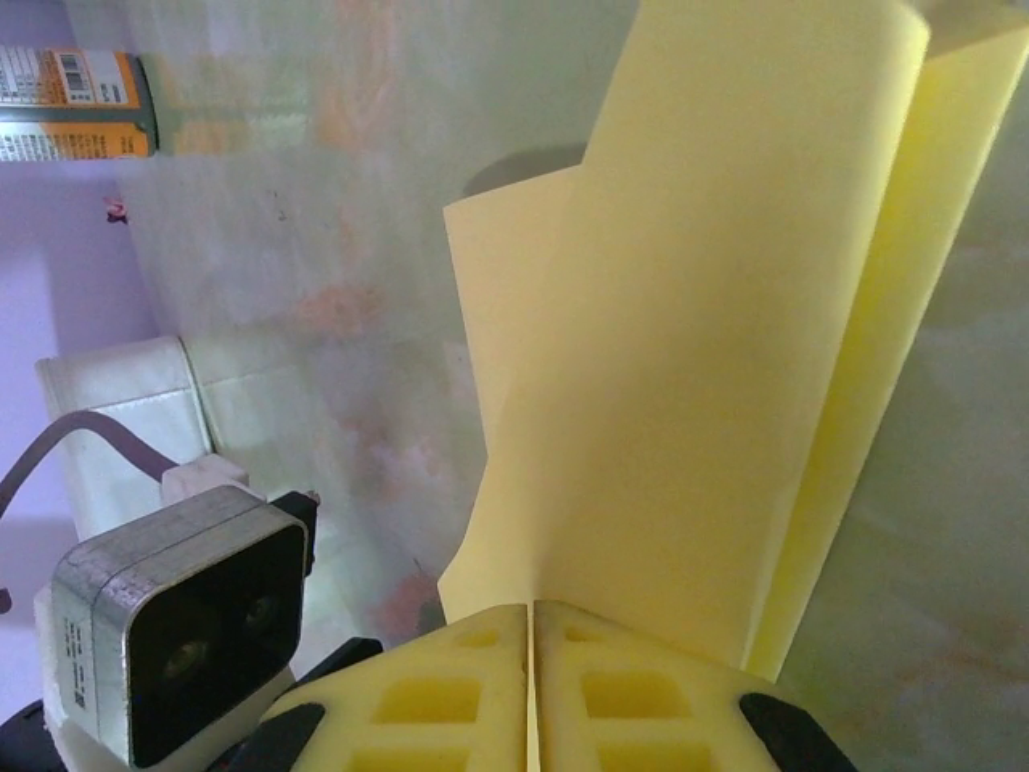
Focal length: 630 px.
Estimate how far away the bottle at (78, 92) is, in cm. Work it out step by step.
Physical span ≈ 5.3 cm
Endpoints: (78, 49), (78, 158)
Span in pixels = 158 − 49 = 109 px
Distance = focal length × physical span ÷ span in pixels = 630 × 5.3 ÷ 109 = 30.6 cm
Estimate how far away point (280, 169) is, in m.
0.183
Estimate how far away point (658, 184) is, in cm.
6.9
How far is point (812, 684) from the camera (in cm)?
7.2
